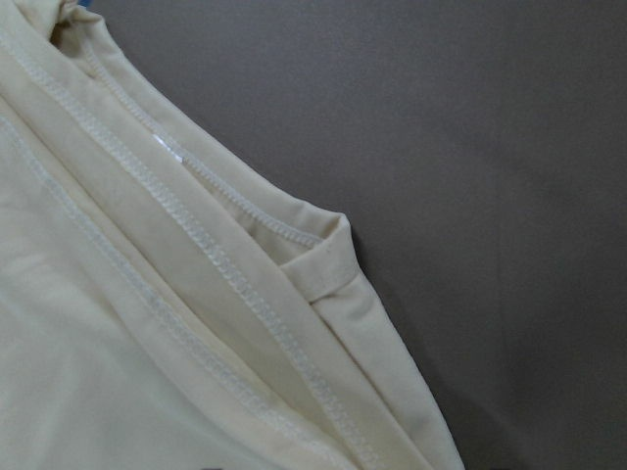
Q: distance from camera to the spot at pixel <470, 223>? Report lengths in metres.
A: 0.164
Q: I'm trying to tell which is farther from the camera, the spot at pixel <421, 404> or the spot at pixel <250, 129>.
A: spot at pixel <250, 129>
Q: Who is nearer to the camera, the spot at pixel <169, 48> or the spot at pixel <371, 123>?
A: spot at pixel <371, 123>
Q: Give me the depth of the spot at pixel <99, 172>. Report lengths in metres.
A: 0.205
